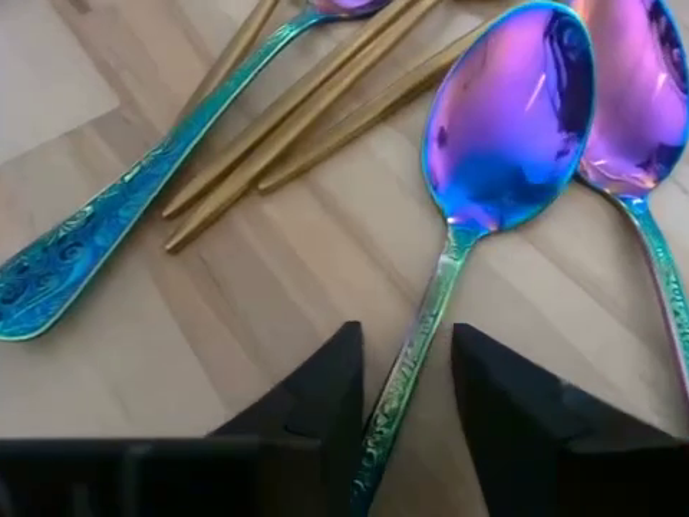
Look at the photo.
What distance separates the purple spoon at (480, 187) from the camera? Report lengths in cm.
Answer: The depth of the purple spoon at (480, 187) is 11.7 centimetres.
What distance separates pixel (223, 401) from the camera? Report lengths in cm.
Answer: The depth of pixel (223, 401) is 10.6 centimetres.
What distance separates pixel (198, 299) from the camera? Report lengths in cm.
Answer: The depth of pixel (198, 299) is 11.7 centimetres.
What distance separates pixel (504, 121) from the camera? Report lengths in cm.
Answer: The depth of pixel (504, 121) is 11.2 centimetres.
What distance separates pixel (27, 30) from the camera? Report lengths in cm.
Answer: The depth of pixel (27, 30) is 16.6 centimetres.
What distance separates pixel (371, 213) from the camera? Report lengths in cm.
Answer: The depth of pixel (371, 213) is 12.7 centimetres.
